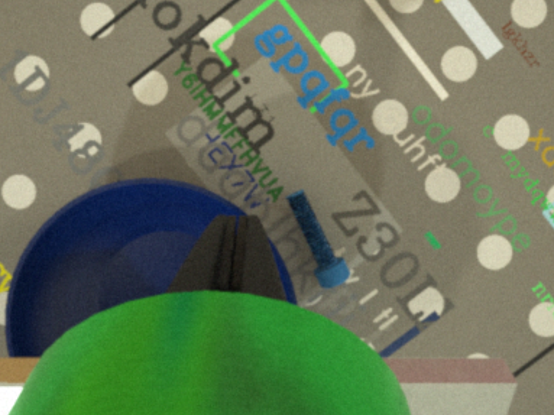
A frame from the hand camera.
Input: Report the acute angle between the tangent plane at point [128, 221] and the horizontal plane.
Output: 43 degrees
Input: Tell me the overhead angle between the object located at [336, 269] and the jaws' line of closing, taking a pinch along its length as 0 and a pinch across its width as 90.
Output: 64 degrees
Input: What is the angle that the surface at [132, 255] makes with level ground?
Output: 0 degrees
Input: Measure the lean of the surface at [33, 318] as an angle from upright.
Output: 32 degrees
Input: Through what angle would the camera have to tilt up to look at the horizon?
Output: 84 degrees
